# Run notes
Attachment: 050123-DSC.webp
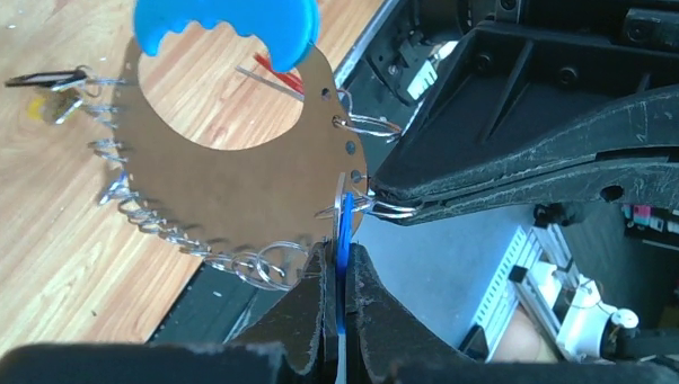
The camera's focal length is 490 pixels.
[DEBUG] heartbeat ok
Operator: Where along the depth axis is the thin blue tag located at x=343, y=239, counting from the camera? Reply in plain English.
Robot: As far as I can tell, the thin blue tag located at x=343, y=239 is 5.1 in from the camera.
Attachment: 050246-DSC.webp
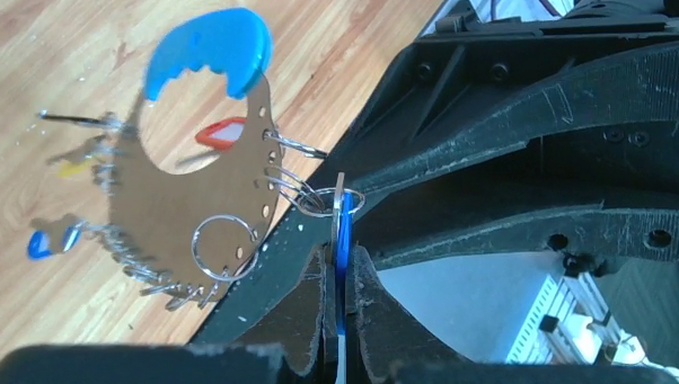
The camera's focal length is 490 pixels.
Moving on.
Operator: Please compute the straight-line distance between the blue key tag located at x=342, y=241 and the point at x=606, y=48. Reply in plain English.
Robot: The distance from the blue key tag located at x=342, y=241 to the point at x=606, y=48 is 4.0 in.
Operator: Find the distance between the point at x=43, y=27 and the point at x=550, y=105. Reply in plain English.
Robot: From the point at x=43, y=27 to the point at x=550, y=105 it is 14.1 in.
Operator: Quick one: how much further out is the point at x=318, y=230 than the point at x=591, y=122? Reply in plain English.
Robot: Relative to the camera, the point at x=318, y=230 is deeper than the point at x=591, y=122 by 14.4 in.
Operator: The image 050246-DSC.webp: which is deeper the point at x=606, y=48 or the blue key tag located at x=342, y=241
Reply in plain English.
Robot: Of the two, the point at x=606, y=48 and the blue key tag located at x=342, y=241, the farther is the point at x=606, y=48.
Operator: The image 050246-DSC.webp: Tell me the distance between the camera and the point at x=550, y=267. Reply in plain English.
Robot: The camera is separated from the point at x=550, y=267 by 31.9 in.
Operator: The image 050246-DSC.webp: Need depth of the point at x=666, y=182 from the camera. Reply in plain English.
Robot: From where the picture was taken, the point at x=666, y=182 is about 6.2 in away.
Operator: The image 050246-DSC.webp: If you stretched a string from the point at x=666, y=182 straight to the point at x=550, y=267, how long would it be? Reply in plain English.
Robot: Taking depth into account, the point at x=666, y=182 and the point at x=550, y=267 are 27.9 in apart.
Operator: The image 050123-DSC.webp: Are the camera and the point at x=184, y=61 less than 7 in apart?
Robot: nope
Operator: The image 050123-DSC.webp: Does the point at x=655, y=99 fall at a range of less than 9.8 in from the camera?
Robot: yep
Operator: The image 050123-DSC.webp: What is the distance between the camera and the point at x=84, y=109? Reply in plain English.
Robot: Seen from the camera, the point at x=84, y=109 lies at a depth of 12.8 in.
